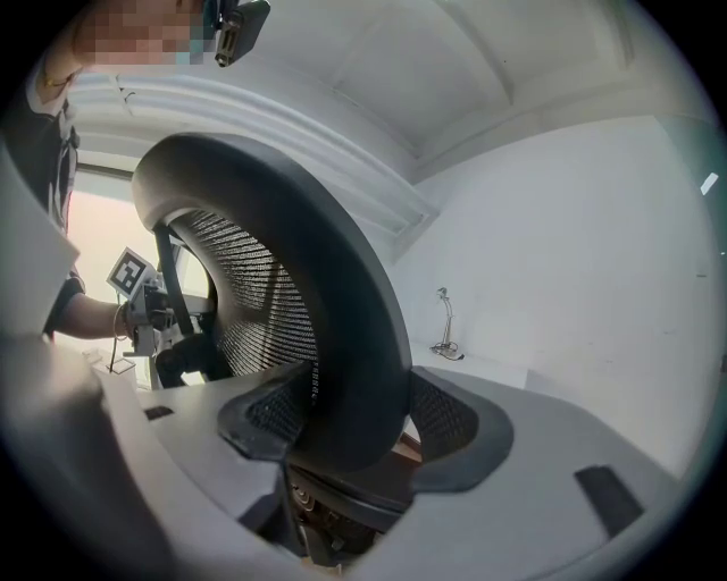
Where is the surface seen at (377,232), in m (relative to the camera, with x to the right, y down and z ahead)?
(0.136, -0.542, 1.695)

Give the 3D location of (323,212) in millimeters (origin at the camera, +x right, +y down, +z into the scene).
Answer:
(-18, -31, 69)

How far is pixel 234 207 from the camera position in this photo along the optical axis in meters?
0.068

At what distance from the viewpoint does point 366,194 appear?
132.3cm

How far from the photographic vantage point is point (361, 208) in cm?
152.2

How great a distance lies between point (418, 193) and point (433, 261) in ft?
1.839

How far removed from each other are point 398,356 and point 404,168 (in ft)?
7.469

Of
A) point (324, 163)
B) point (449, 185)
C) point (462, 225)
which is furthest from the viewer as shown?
point (449, 185)

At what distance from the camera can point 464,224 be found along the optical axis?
1.177 m

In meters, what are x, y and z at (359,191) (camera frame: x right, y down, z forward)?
(-0.039, -0.761, 1.284)

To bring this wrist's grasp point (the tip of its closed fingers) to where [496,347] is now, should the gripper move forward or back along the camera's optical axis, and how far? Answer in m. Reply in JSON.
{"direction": "forward", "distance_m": 0.730}

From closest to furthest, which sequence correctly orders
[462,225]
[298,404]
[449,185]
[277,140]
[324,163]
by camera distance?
[298,404], [277,140], [324,163], [462,225], [449,185]

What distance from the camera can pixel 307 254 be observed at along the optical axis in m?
0.074

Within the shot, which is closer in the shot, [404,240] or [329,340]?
[329,340]

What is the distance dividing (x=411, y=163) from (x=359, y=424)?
8.130 feet

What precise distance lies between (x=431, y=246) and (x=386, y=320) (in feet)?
4.858

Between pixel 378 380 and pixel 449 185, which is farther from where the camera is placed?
pixel 449 185

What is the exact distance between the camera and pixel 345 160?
0.981m

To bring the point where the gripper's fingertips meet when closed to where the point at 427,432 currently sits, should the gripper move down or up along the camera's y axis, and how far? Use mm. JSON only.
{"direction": "down", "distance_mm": 20}

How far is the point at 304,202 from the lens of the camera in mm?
67

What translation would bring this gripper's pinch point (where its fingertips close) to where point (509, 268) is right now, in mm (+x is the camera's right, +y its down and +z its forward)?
(897, -157, 761)

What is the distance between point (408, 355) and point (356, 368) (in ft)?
0.092

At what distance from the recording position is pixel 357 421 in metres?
0.080

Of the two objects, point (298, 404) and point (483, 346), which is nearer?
point (298, 404)

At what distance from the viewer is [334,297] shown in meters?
0.076

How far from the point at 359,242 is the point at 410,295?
146.9 cm

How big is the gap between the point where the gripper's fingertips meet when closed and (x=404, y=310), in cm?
144.8
